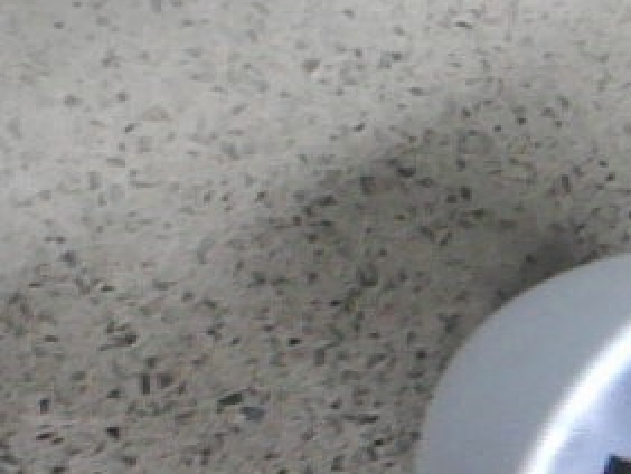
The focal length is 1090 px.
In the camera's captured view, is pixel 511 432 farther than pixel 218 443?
No

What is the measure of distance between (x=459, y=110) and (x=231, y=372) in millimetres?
64

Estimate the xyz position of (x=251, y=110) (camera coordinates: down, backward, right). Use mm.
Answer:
(-23, -202, -11)

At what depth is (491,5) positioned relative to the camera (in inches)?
8.28

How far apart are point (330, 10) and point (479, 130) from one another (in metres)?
0.04

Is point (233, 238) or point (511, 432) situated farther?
point (233, 238)

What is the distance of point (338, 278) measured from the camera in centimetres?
20.0

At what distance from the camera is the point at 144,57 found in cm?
20.2

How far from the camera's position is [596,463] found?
19.4 cm

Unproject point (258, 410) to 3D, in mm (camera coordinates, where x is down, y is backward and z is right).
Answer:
(31, -195, -10)

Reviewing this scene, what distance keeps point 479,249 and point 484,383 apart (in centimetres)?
5.7

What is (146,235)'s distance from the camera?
0.647 ft

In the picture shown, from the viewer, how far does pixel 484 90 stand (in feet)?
0.68

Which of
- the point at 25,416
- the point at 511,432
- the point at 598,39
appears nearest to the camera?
the point at 511,432

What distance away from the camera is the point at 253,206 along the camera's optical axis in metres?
0.20

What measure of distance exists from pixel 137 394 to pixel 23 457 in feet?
0.07

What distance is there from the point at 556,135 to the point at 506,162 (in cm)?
1.1

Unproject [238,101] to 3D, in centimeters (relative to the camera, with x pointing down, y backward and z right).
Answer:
(-2.4, -20.2, -1.3)

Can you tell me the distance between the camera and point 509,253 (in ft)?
0.67

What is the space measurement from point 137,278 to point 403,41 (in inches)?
2.57

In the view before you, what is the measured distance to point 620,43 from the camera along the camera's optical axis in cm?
21.2

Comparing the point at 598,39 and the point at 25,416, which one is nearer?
the point at 25,416

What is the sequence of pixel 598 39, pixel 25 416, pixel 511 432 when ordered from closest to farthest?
pixel 511 432 → pixel 25 416 → pixel 598 39
